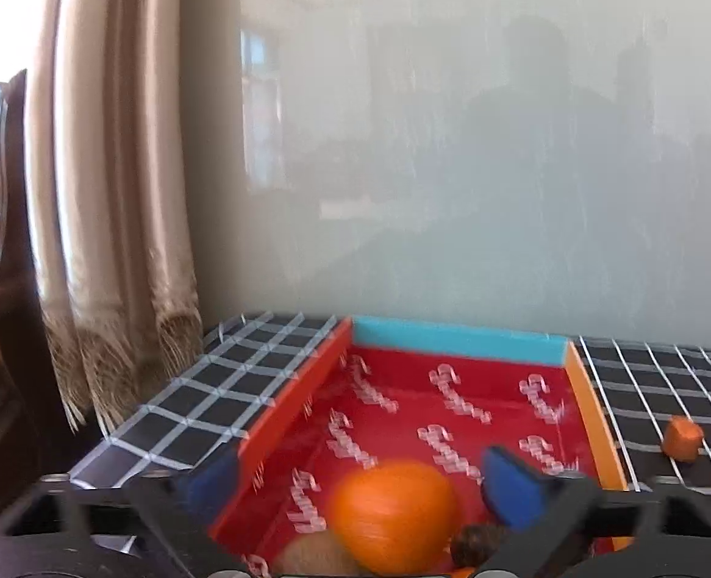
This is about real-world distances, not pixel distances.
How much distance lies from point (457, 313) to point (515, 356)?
210mm

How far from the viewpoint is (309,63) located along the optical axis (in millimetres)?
496

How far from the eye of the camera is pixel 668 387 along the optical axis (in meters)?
0.338

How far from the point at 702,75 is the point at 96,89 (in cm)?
68.5

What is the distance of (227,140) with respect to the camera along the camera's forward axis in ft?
1.797

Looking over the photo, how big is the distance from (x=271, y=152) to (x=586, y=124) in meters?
0.367

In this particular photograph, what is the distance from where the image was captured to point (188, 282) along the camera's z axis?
1.772ft

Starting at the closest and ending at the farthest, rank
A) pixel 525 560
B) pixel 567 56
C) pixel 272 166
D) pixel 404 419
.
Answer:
pixel 525 560 < pixel 404 419 < pixel 567 56 < pixel 272 166

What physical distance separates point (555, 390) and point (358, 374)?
151 millimetres

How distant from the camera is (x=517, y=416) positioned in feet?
1.010

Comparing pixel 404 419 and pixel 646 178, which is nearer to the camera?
pixel 404 419

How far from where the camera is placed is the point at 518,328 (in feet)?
1.666

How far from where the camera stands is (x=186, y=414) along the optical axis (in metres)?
0.317

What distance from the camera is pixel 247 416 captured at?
0.318m

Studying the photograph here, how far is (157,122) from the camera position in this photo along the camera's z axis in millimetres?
475

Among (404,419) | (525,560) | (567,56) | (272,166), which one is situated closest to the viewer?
(525,560)

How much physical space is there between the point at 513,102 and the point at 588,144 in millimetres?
94

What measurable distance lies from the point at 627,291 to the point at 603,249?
5.8 cm

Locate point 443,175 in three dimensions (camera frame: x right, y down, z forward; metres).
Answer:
(0.096, -0.128, 0.491)

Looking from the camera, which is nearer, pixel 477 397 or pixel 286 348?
pixel 477 397

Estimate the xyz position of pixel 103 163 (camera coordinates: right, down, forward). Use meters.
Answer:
(-0.287, -0.152, 0.455)

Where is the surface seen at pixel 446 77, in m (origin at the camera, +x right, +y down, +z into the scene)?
(0.098, -0.236, 0.461)

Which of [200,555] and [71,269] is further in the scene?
[71,269]
